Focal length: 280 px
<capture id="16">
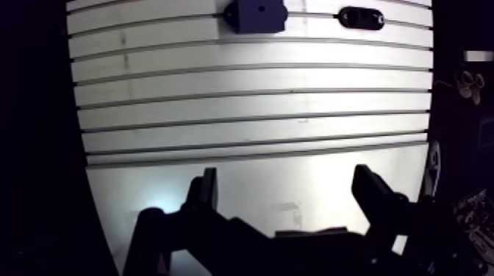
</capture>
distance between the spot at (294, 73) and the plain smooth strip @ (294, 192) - 24.8 cm
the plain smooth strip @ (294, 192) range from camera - 58.9 cm
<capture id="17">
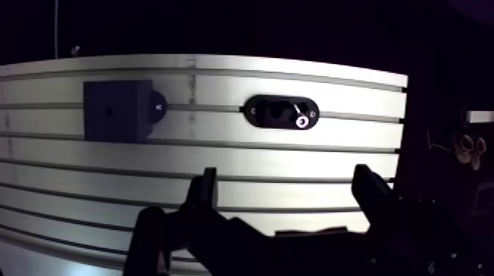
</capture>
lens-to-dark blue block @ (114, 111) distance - 31.3 cm
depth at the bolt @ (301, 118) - 34.3 cm
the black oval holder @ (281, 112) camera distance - 35.4 cm
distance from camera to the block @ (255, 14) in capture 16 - 42.0 cm
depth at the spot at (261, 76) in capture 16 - 52.1 cm
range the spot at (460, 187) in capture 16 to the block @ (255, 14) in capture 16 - 238.8 cm
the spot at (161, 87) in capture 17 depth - 37.8 cm
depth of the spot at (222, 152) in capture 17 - 39.9 cm
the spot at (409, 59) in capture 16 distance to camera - 52.3 cm
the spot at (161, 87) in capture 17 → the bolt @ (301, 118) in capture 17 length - 19.3 cm
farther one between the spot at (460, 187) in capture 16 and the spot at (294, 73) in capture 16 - the spot at (460, 187) in capture 16
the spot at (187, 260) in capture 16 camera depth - 63.7 cm
